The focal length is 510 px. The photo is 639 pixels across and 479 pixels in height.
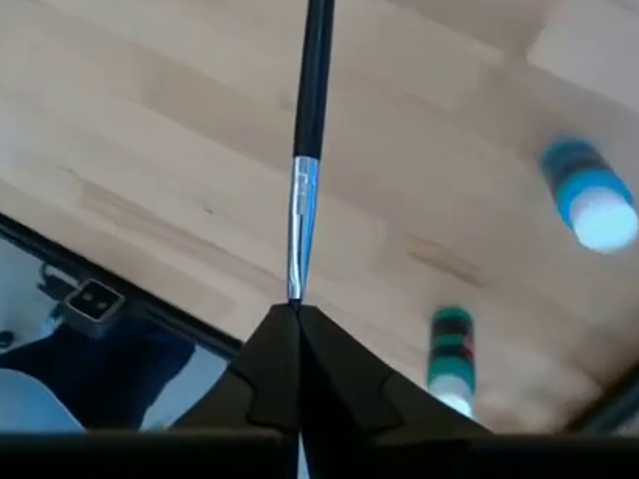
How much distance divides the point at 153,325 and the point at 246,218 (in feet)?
0.601

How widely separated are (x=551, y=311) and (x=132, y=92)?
1.222 feet

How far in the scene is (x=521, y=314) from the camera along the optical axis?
0.415 metres

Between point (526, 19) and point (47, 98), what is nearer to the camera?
point (526, 19)

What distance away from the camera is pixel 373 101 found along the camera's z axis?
1.195ft

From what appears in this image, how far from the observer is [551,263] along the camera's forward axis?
1.281 ft

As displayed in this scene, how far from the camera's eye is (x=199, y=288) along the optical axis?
18.92 inches

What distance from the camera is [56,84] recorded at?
41.3 centimetres

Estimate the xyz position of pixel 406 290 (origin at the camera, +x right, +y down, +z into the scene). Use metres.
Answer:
(0.070, 0.042, 0.429)

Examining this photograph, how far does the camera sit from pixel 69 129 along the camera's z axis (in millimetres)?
432

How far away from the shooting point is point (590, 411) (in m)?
0.437

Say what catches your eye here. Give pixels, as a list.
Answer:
- held paintbrush (308, 108)

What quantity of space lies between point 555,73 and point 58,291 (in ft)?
1.507

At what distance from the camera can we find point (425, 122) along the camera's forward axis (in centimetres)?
36.3

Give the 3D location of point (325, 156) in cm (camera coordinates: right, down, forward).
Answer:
(0.3, -6.3, 39.1)

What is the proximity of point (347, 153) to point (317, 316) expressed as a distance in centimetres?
29.8

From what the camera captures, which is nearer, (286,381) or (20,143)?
(286,381)

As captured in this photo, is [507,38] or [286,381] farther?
[507,38]
